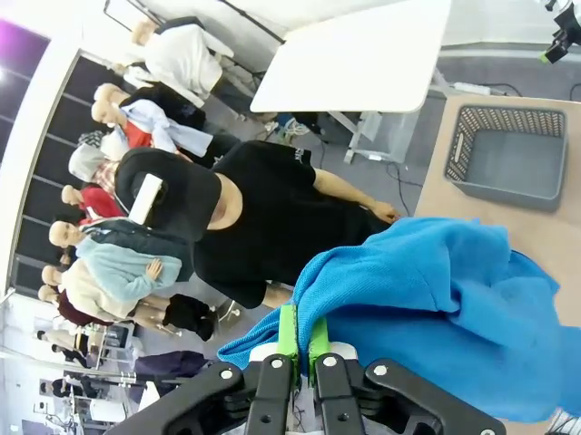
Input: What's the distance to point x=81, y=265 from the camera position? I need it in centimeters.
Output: Roughly 238.2 centimeters.
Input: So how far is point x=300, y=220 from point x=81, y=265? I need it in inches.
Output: The distance is about 93.4 inches.
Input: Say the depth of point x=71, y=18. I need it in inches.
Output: About 139.0 inches from the camera.
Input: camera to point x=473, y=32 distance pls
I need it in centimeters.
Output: The depth is 167.7 centimeters.
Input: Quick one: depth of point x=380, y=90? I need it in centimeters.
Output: Its depth is about 116.5 centimeters.
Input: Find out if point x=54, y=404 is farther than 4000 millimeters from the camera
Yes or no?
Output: yes
